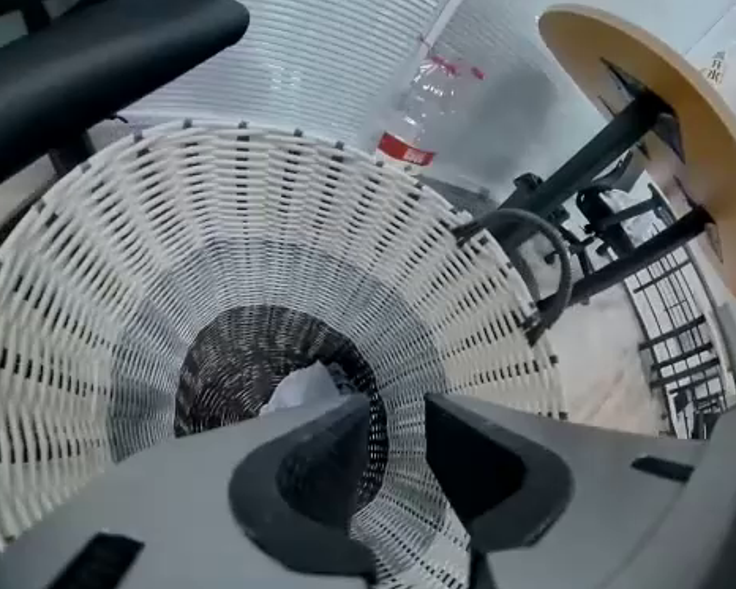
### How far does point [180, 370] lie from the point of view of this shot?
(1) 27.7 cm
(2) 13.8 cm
1

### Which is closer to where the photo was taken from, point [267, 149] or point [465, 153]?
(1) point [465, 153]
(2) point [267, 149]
2

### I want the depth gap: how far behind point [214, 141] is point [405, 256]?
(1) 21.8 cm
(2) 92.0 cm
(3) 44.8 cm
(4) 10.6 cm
4

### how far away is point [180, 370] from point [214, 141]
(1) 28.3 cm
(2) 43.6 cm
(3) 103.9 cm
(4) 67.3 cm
1

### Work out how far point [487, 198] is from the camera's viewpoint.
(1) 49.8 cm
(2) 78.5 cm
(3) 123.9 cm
3

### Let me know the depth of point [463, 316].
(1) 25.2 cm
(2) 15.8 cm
1

